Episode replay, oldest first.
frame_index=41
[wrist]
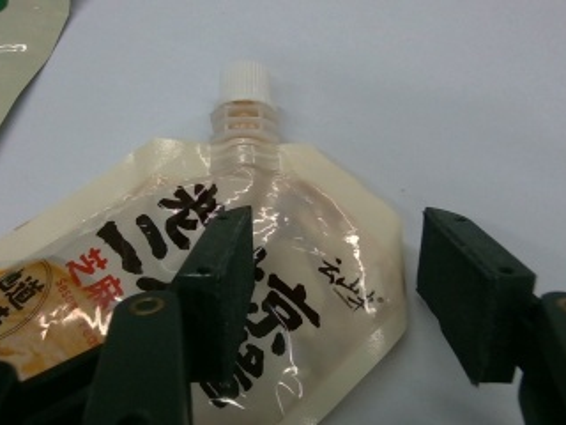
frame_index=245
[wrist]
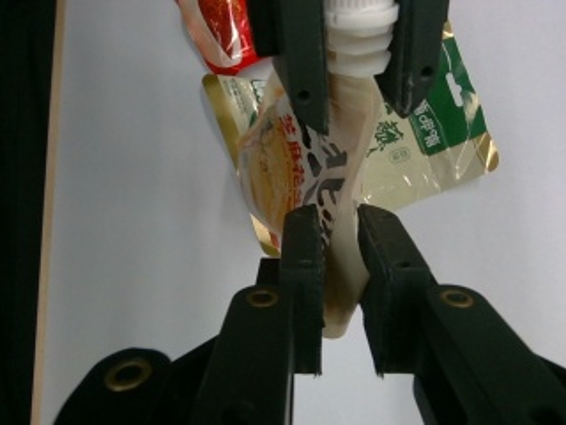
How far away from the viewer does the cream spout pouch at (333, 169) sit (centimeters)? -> 10.5 cm
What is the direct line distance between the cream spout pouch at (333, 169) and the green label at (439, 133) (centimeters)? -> 19.5 cm
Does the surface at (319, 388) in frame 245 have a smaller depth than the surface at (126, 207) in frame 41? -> no
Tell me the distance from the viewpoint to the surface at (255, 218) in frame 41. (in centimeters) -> 9.5 cm
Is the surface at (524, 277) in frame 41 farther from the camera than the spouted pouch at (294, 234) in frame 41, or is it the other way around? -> the spouted pouch at (294, 234) in frame 41
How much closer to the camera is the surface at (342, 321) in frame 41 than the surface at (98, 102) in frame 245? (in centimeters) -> 14.0 cm
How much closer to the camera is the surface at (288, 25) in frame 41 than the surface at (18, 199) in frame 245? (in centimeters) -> 9.9 cm
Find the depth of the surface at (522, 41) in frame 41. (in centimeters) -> 15.0 cm
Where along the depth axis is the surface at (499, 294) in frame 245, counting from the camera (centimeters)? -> 26.9 cm
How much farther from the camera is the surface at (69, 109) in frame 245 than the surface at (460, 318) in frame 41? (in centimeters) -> 16.1 cm
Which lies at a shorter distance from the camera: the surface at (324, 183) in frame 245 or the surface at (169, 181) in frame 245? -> the surface at (324, 183) in frame 245
